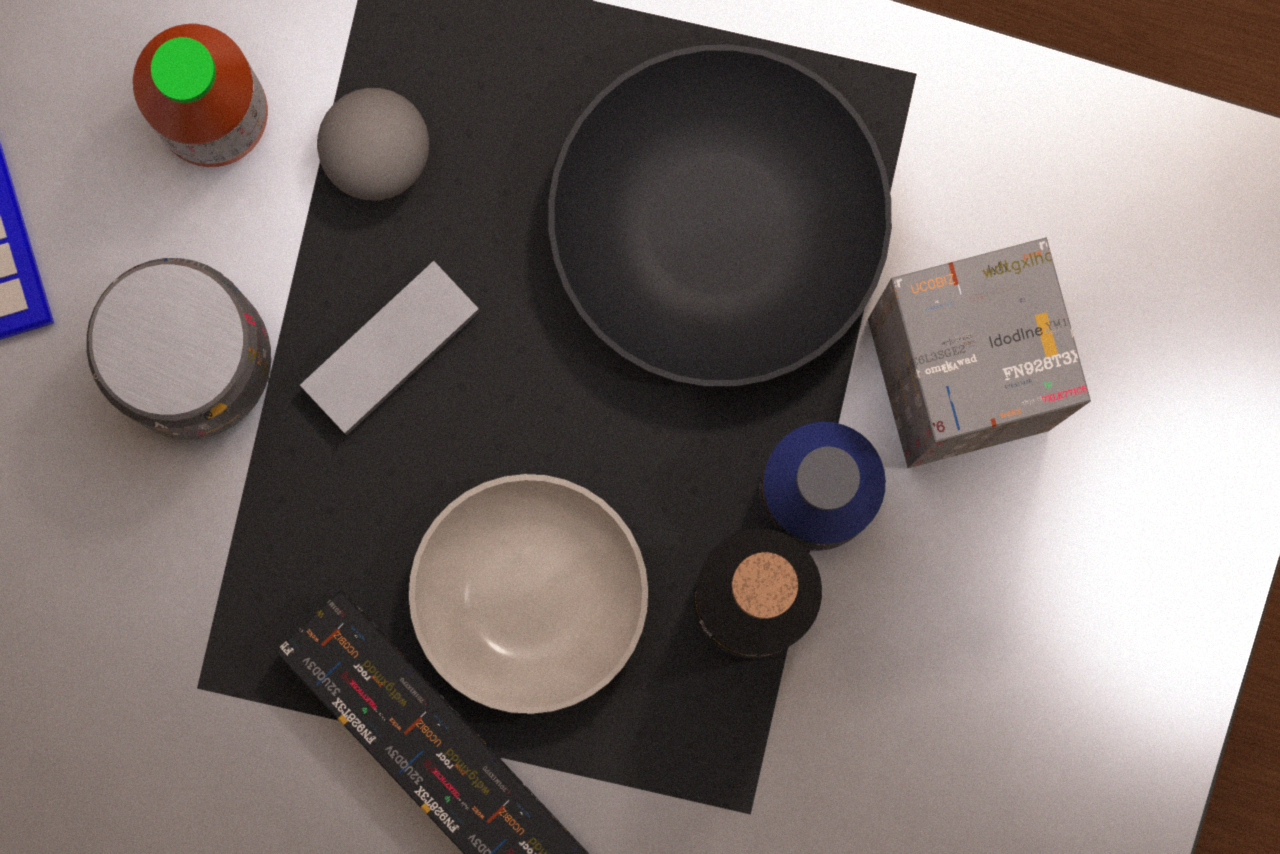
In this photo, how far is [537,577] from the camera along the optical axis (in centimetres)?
230.9

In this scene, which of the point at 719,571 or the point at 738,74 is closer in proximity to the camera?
the point at 719,571

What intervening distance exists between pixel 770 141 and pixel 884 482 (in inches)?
8.14

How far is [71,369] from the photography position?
91.34 inches

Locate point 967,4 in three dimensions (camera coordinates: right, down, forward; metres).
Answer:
(0.227, -0.292, 3.147)

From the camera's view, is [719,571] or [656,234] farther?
[656,234]

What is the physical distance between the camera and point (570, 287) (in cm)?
227.9

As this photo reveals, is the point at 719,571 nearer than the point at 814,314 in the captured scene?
Yes

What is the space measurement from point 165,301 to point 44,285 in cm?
13.6

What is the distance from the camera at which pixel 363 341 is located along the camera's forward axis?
2.304m

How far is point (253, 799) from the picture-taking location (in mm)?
2306

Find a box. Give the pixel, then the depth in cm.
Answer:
(977,352), 210.6 cm

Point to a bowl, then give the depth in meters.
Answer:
(720, 215), 2.321 meters

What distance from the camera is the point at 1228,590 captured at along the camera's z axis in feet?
7.590

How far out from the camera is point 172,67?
2177 millimetres

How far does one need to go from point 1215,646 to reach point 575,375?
1.160ft

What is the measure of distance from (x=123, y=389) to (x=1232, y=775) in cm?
114.7

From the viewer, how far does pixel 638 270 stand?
7.606ft

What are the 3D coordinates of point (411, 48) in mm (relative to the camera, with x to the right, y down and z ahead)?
(-117, -194, 2331)
